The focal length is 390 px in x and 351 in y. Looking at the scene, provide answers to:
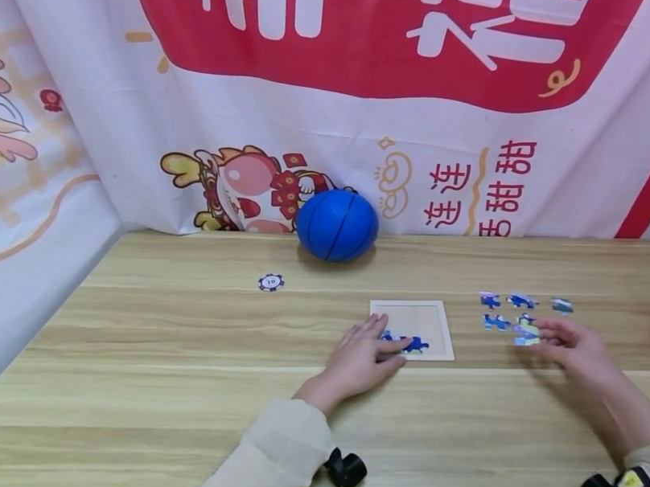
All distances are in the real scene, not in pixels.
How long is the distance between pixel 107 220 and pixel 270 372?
43.5cm

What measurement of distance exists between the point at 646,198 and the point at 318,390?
2.172 ft

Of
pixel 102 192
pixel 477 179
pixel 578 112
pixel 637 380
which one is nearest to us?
pixel 637 380

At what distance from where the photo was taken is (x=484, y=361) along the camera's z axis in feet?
1.612

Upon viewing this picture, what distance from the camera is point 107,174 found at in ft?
2.190

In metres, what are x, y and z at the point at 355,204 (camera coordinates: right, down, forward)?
(0.049, -0.067, 0.597)

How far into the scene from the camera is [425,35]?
0.497 meters

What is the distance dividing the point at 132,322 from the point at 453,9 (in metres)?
0.645

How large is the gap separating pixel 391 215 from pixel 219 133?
328mm

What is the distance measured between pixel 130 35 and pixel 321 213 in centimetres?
36.9

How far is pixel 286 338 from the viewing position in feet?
1.797

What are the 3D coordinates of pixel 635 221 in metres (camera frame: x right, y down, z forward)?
(0.577, -0.043, 0.651)

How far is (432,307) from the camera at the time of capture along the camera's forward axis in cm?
56.8

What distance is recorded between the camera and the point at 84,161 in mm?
678

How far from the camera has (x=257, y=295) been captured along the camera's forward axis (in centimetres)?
61.6

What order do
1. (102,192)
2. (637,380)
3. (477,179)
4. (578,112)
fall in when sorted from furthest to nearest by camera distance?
(102,192) > (477,179) > (578,112) > (637,380)

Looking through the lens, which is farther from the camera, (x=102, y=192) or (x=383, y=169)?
(x=102, y=192)

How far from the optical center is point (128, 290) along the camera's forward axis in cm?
64.3

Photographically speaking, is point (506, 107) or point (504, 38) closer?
point (504, 38)

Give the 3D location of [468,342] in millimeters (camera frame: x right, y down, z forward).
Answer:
(198, 152, 519)

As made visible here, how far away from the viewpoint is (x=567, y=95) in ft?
1.719

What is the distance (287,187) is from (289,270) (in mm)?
162

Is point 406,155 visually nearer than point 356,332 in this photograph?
No
